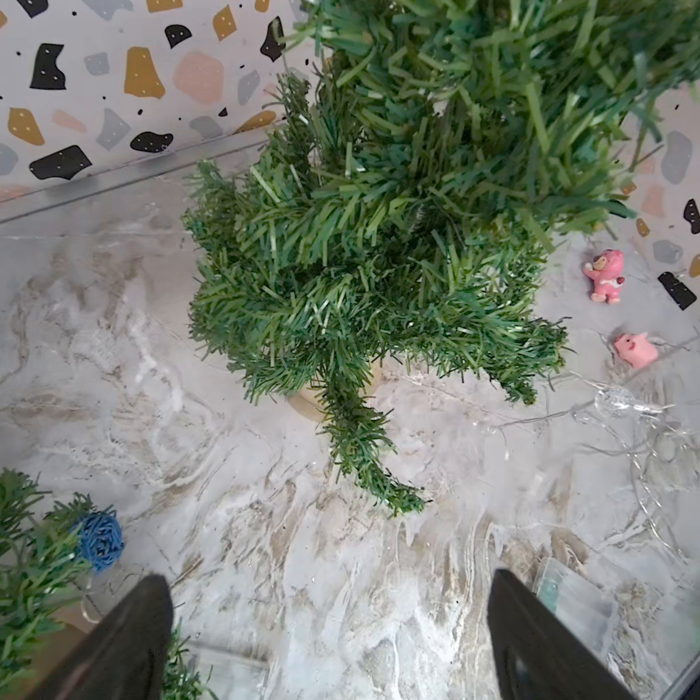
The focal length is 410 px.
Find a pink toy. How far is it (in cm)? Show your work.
Pixel: (605, 270)
Edges: (602, 252), (605, 301)
Size in pixels = sqrt((605 - 602)**2 + (301 - 252)**2) = 49 px
Physical size ~ 5.9 cm
Depth = focal length * physical size / size in pixels = 410 * 5.9 / 49 = 49.4 cm
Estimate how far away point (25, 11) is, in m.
0.32
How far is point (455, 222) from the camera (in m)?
0.16
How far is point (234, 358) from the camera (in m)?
0.23
